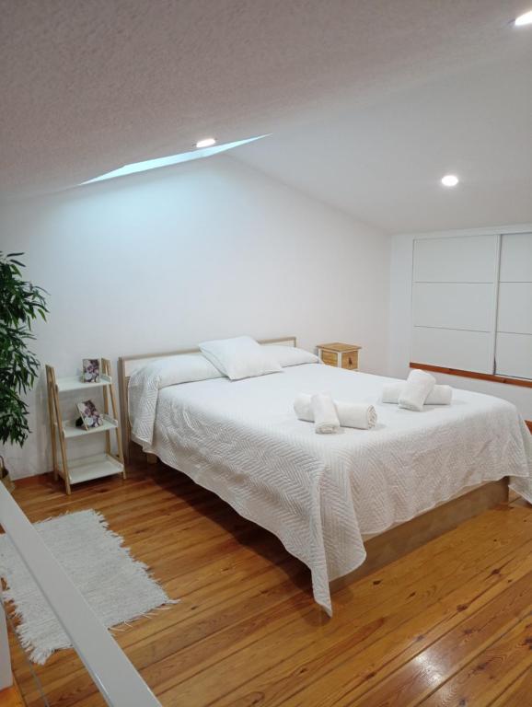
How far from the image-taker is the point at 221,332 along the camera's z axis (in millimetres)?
4352

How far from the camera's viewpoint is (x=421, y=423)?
8.95 ft

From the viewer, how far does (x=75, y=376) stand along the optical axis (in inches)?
144

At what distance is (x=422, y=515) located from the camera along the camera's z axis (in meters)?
2.73

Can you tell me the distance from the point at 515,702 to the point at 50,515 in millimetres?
2524

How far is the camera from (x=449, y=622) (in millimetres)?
2174

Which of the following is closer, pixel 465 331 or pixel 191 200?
pixel 191 200

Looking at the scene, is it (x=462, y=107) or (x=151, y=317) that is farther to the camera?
(x=151, y=317)

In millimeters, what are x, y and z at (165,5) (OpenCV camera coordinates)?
(-118, -408, 614)

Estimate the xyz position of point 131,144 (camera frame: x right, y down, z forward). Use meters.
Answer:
(-0.45, -0.69, 1.73)

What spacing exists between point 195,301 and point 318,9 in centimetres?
344

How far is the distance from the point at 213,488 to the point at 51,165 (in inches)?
74.2

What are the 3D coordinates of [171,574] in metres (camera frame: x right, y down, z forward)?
(-0.45, 1.07, 2.53)

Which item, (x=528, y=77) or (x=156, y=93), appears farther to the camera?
(x=528, y=77)

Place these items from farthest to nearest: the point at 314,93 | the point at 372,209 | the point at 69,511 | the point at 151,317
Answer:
the point at 372,209 > the point at 151,317 > the point at 69,511 > the point at 314,93

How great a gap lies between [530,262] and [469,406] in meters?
2.10

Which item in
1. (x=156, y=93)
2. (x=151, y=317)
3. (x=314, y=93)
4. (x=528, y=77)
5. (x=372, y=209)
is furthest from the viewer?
(x=372, y=209)

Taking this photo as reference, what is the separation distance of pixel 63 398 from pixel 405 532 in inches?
94.2

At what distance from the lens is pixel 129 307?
3854 mm

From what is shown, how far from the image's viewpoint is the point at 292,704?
70.0 inches

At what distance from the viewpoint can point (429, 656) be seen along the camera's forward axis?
1988 millimetres

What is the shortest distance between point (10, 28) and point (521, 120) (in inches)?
122

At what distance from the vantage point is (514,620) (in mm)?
2182
